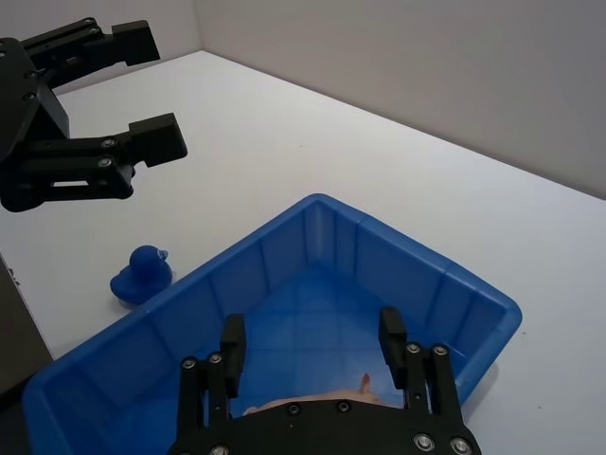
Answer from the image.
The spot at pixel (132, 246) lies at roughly 0.385 m from the camera.
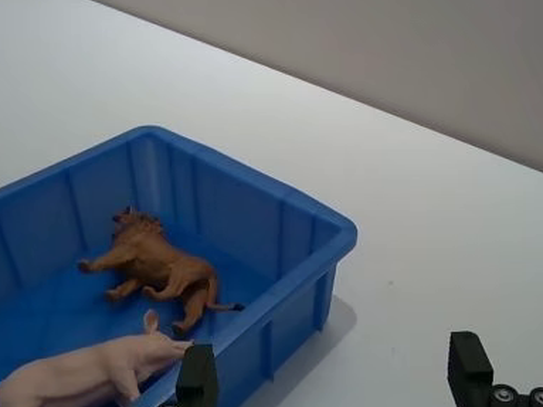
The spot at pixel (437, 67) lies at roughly 0.530 m from the camera.
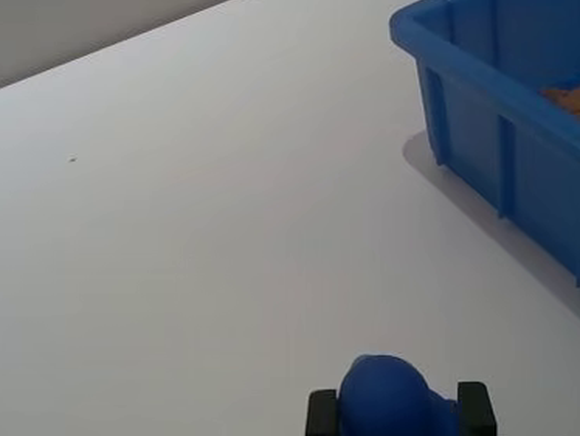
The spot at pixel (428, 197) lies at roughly 0.270 m from the camera.
